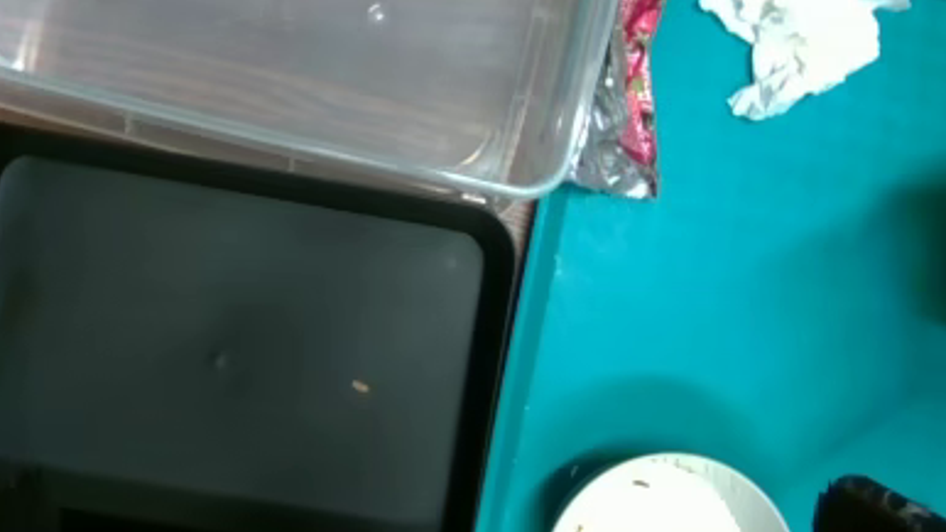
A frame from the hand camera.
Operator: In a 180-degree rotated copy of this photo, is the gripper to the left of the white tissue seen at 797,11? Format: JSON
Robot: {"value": "no"}
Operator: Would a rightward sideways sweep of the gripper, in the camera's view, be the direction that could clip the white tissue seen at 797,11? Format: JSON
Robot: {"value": "yes"}
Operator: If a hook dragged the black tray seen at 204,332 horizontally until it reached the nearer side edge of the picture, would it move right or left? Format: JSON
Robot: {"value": "left"}
